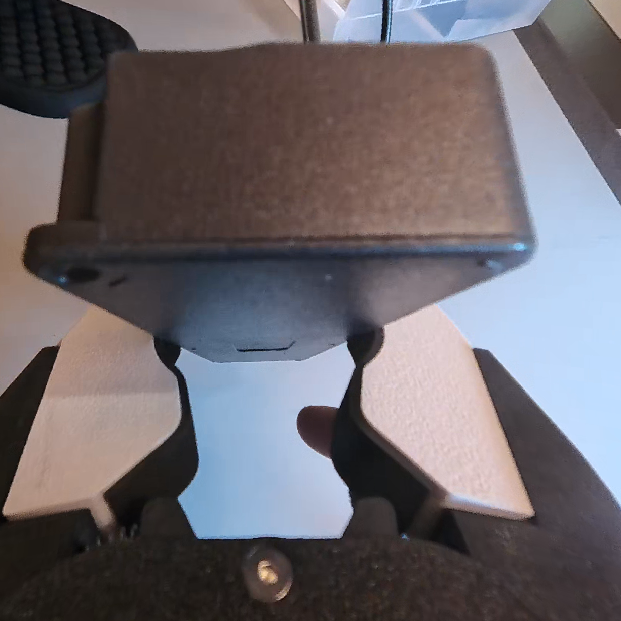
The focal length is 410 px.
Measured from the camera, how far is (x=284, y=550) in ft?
0.175

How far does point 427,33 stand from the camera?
41.0 centimetres

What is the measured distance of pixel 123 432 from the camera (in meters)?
0.069

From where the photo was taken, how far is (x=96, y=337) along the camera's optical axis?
0.089 m

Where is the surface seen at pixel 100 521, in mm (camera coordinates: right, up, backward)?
(-33, -32, -61)

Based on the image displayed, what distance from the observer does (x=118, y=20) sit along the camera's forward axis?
0.369 metres

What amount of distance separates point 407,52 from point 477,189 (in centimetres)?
1.8

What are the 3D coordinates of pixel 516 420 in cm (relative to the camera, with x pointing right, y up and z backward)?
(3.6, -2.0, -7.9)

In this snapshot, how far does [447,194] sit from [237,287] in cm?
2.6

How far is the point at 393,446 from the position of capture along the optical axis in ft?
0.236

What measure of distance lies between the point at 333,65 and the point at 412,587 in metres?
0.061

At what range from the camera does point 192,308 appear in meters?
0.059

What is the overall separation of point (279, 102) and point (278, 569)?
5.6cm

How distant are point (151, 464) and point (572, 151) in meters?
0.463

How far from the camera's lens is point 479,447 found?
0.242 ft

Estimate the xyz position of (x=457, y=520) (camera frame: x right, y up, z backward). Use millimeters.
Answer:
(21, -30, -64)

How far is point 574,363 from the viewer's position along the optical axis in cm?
30.0
